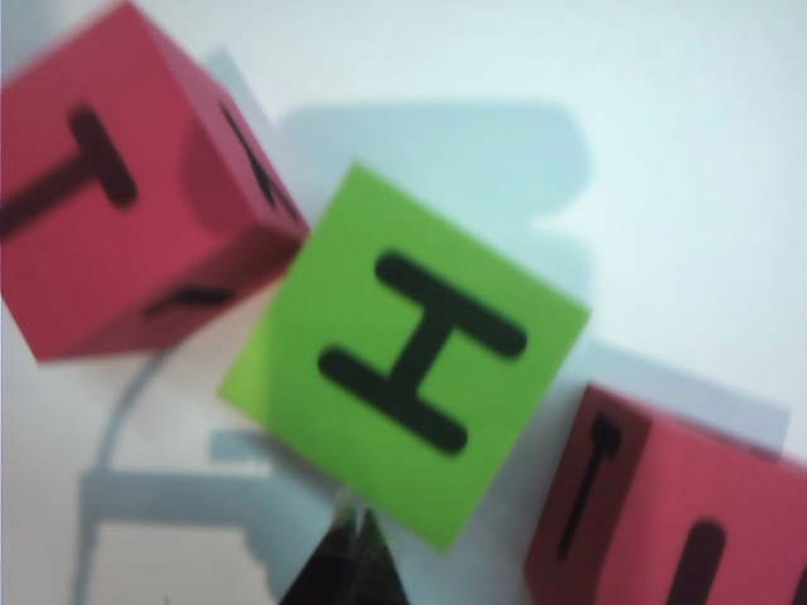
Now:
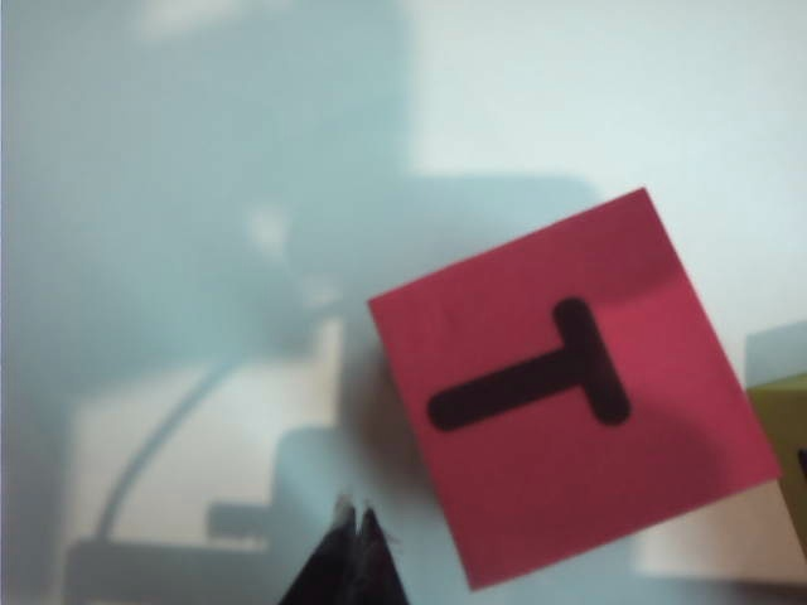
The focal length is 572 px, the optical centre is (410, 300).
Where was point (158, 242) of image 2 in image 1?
out of view
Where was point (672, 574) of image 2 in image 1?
hidden
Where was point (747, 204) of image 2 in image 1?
[360, 39]
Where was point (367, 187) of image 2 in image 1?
hidden
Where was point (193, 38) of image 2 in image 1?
out of view
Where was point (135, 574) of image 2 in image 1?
out of view
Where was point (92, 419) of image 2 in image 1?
out of view
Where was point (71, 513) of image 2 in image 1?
out of view
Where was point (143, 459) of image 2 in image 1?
out of view
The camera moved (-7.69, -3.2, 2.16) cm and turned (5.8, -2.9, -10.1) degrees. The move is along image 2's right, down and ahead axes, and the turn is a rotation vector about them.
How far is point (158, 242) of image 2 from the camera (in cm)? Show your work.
Same point in image 1: out of view, so can't triangulate
Depth ≈ 15.8 cm
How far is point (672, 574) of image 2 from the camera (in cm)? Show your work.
Same point in image 1: hidden, so can't triangulate
Depth ≈ 13.2 cm
